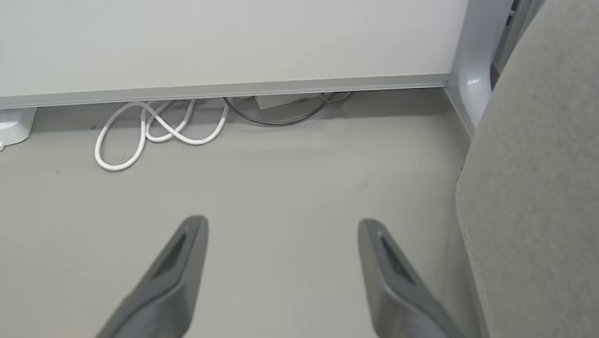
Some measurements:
Say whether the pale metal leg at pixel column 480, row 9 sits closer to the lens than the point at column 167, row 294 does.
no

Does the point at column 8, row 5 fall at a range of less than 30 inches from the camera?
yes

How far away does the point at column 475, row 93 sit from the point where this was shot?
19.7 inches

Is the point at column 33, row 117 nearer the camera than the point at column 406, row 229, or is it the reverse?
the point at column 406, row 229

Give me the range from the camera to the point at column 1, row 274.
16.4 inches

Depth estimate for the point at column 96, row 161, please.
21.3 inches

Compute the norm of the vector from the pale metal leg at pixel column 480, row 9 to the point at column 475, row 93.
3.8 inches

I want to know how far the point at column 406, row 229 is from the point at column 167, row 294.
15.8 inches

